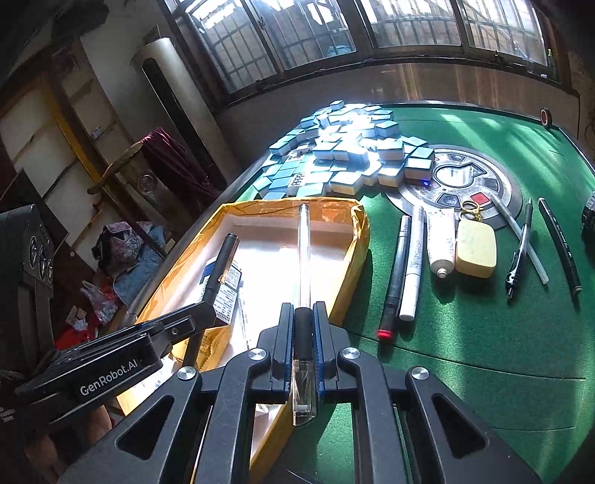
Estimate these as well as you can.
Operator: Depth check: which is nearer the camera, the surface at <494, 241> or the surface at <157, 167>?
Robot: surface at <494, 241>
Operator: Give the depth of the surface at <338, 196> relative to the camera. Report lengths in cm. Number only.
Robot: 33.7
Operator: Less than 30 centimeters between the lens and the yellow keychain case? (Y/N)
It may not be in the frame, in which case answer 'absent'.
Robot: Y
